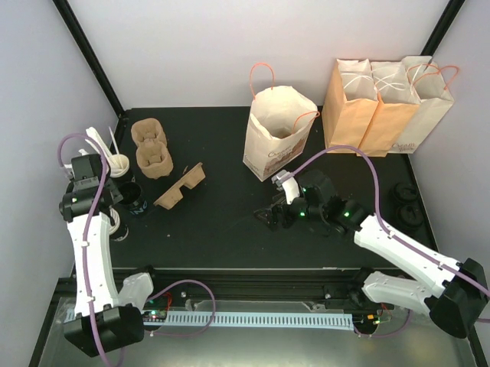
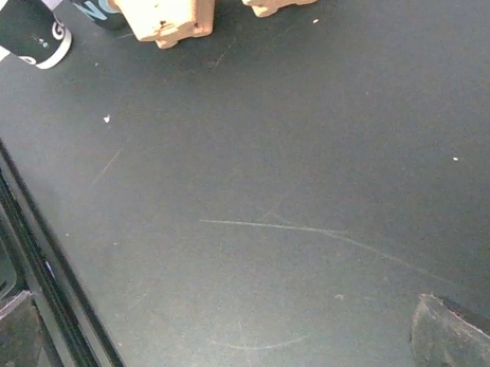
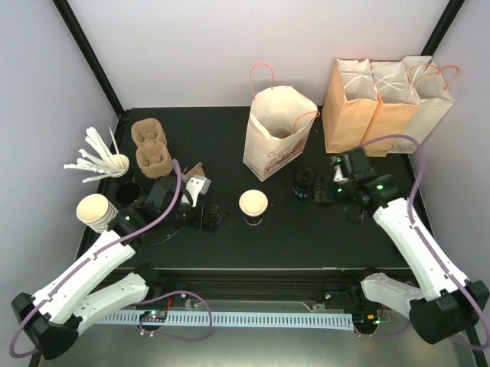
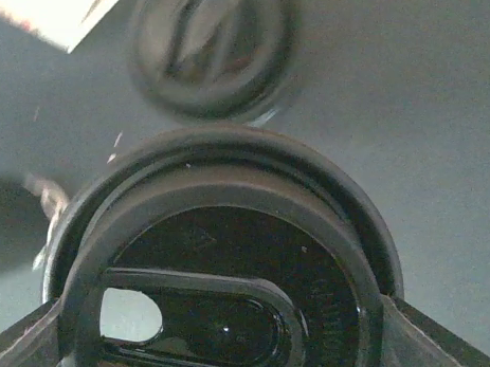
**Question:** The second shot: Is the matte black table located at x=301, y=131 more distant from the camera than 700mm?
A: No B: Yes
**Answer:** A

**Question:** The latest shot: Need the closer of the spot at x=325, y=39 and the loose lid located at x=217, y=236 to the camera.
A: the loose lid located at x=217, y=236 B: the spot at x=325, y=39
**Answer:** A

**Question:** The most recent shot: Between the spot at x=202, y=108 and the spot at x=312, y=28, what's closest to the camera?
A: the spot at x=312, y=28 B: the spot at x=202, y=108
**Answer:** B

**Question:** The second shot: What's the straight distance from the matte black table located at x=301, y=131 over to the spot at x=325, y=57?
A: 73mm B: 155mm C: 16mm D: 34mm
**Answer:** A

